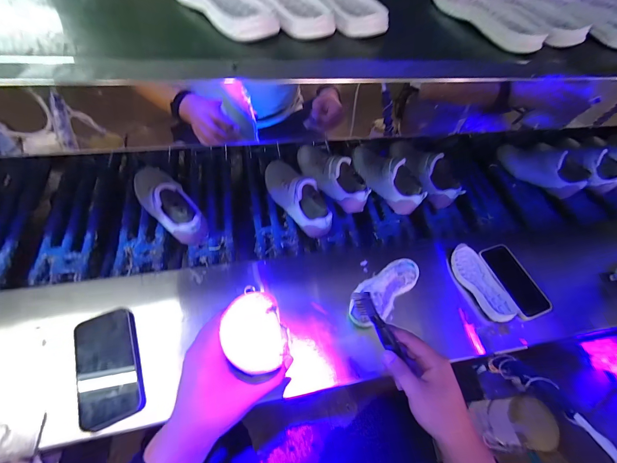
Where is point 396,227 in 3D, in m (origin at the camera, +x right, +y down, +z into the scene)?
(0.212, -0.010, 0.686)

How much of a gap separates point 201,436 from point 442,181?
705 millimetres

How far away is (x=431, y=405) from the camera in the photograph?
0.347m

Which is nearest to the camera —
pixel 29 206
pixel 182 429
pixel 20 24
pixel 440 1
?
pixel 182 429

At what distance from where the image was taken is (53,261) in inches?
22.69

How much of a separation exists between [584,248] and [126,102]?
4.541ft

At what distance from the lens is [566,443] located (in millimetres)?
601

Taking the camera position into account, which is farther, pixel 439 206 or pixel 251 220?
pixel 439 206

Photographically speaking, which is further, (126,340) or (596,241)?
(596,241)

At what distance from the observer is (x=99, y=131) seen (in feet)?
2.546

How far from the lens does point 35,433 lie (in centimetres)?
39.9

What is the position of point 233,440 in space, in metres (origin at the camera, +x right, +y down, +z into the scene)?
(-0.145, 0.402, 0.555)

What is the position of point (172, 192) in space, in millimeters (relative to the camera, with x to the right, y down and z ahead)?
(-270, -78, 568)

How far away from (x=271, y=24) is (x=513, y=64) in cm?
37.7

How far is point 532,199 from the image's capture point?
2.729 feet

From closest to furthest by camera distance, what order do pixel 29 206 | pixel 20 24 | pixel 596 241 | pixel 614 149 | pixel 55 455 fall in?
pixel 20 24 < pixel 55 455 < pixel 29 206 < pixel 596 241 < pixel 614 149

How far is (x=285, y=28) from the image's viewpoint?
0.380 meters

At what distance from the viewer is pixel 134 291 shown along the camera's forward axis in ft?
1.721

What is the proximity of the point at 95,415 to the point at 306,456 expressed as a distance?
2.799 feet

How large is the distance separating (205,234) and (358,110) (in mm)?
689

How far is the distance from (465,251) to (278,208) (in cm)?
43.0

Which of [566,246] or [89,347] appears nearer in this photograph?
[89,347]

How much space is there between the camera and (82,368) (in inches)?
17.03
